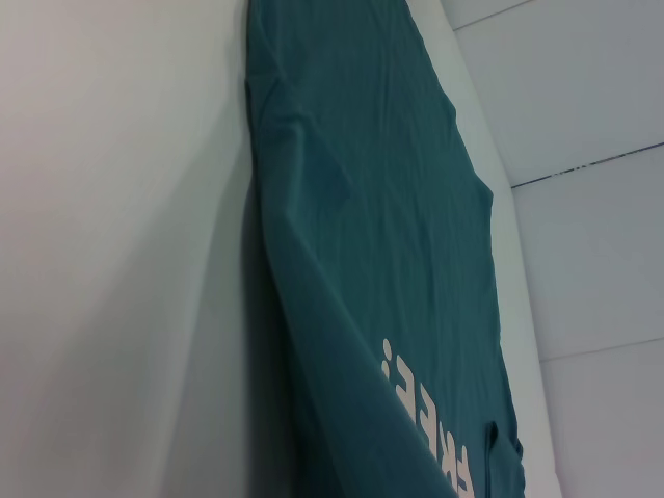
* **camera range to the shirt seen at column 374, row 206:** 0.424 m
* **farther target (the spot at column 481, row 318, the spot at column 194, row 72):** the spot at column 481, row 318
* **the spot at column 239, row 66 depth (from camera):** 0.295 m
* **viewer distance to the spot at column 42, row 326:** 0.157 m
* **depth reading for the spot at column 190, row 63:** 0.255 m
